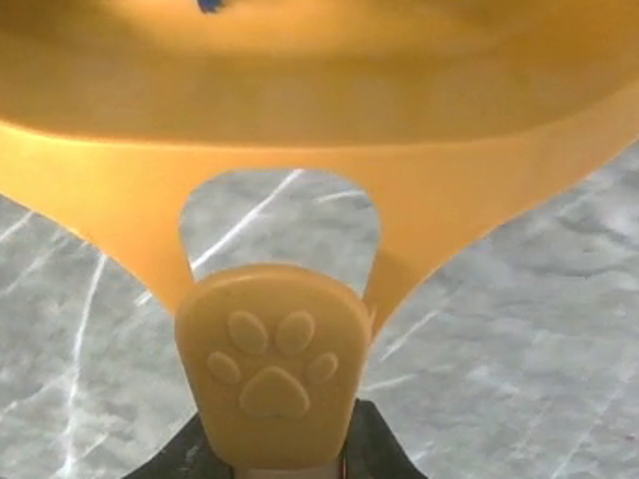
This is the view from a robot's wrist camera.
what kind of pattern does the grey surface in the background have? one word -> marble
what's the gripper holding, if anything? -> the handle of a yellow-orange scoop
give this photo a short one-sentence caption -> a gripper holds a yellow-orange scoop with a paw print on its handle above a grey marbled surface.
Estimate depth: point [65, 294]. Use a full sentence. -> The distance between the lens and point [65, 294] is 29.1 centimetres.
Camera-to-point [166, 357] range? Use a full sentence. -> The distance from the camera to point [166, 357] comes out to 30.4 centimetres.
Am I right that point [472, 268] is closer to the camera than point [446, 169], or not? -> No.
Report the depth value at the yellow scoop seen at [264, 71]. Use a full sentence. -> From the viewpoint of this photo, the yellow scoop seen at [264, 71] is 10.0 centimetres away.
